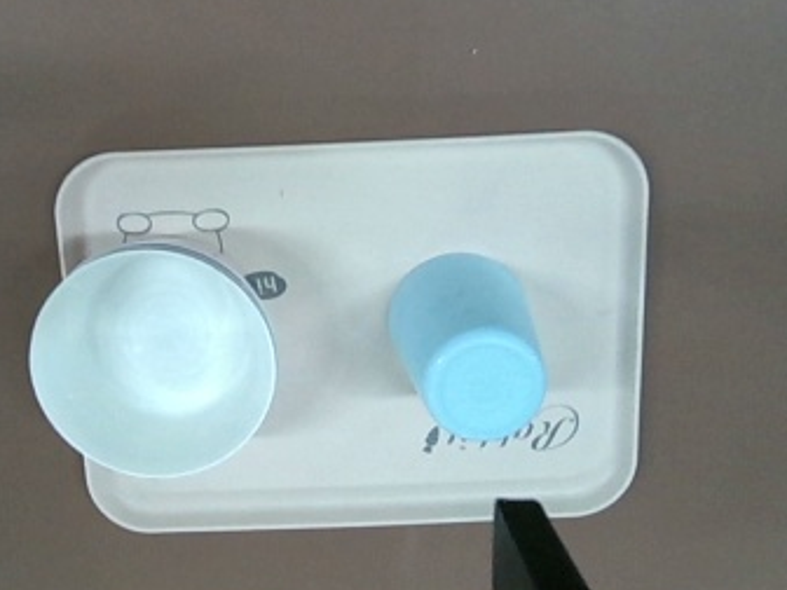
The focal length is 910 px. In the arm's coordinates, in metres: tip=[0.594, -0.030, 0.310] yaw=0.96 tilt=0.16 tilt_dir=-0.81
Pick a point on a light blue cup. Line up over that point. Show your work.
Light blue cup: at (462, 335)
Spot straight below the gripper: (285, 147)
Error right in the picture ≈ 0.080 m
Error up in the picture ≈ -0.069 m
Picture right, in the arm's axes = (cos(yaw), sin(yaw)) = (cos(0.96), sin(0.96)) = (0.574, 0.819)
Picture up, in the arm's axes = (-sin(yaw), cos(yaw)) = (-0.819, 0.574)
Move = error right × picture right + error up × picture up = 0.080 × (0.574, 0.819) + (-0.069) × (-0.819, 0.574) = (0.102, 0.026) m
Target = tip + move = (0.594, -0.030) + (0.102, 0.026) = (0.696, -0.004) m
Length of the move = √(0.102² + 0.026²) = 0.105 m
Lined up to begin with (within 0.02 m)? 0.105 ≥ 0.02, so no
